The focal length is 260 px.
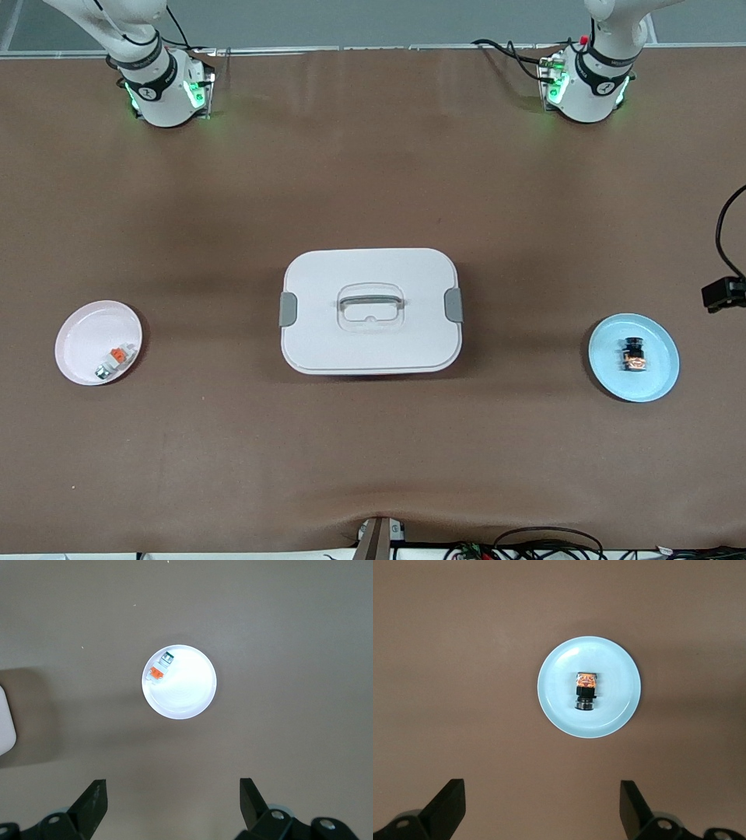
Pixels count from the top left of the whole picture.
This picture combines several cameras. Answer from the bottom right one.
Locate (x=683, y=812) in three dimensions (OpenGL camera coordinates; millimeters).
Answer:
(236, -215, -505)

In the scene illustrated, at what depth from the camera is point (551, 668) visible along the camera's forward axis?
0.488 metres

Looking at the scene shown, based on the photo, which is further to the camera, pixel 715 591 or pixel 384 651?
pixel 384 651

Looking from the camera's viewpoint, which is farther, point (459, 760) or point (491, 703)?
point (459, 760)

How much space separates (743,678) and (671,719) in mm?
135

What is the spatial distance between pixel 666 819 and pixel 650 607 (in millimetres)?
416

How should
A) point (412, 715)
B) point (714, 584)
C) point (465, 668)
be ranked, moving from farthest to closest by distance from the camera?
point (412, 715)
point (465, 668)
point (714, 584)

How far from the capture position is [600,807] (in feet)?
1.744

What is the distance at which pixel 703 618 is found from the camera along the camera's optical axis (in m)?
0.439

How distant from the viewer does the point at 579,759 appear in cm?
52.1

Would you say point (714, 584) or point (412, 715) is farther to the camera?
point (412, 715)

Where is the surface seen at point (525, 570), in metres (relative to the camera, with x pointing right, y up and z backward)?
(-0.061, 0.235, -0.473)

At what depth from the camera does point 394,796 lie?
2.009ft

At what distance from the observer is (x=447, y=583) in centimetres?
50.1

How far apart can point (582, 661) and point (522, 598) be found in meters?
0.161

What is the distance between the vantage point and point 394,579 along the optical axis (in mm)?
517

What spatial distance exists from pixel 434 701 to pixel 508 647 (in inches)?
7.86

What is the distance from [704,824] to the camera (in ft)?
1.649

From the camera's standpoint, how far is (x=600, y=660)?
47.2 cm

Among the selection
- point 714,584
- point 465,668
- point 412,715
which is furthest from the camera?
point 412,715

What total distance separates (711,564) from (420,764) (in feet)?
2.249

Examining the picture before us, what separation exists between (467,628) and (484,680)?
0.107 metres

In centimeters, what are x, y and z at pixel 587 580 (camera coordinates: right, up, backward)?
(5.0, 21.0, -45.9)
